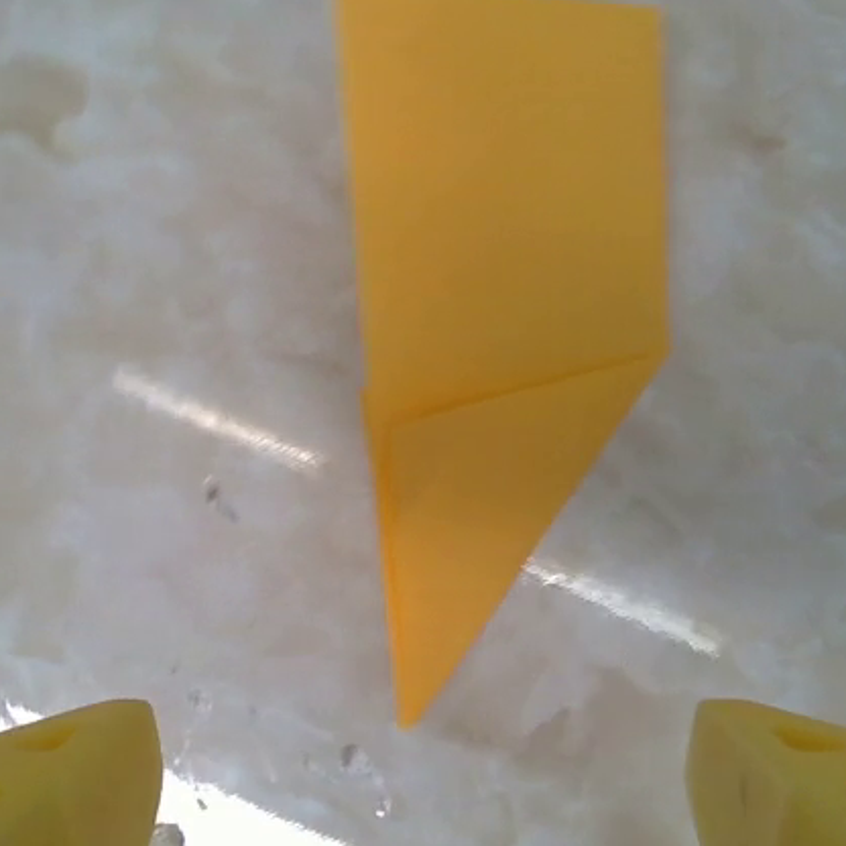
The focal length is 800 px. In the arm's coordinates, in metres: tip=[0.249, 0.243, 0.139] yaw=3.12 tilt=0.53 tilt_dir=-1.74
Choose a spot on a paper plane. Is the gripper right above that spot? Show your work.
Paper plane: pixel (503, 285)
Spot straight below the gripper: (383, 595)
Gap right in the image ≈ 0.035 m
Gap up in the image ≈ 0.089 m
Image right, in the arm's axes = (cos(yaw), sin(yaw)) = (cos(3.12), sin(3.12)) = (-1.000, 0.022)
Image up, in the arm's axes = (-sin(yaw), cos(yaw)) = (-0.022, -1.000)
Move = gap right × image right + gap up × image up = 0.035 × (-1.000, 0.022) + 0.089 × (-0.022, -1.000) = (-0.037, -0.088) m
New position = tip + move = (0.249, 0.243) + (-0.037, -0.088) = (0.212, 0.155) m
Distance to move = √((-0.037)² + (-0.088)²) = 0.095 m
Lined up (within 0.02 m)? 0.095 ≥ 0.02, so no
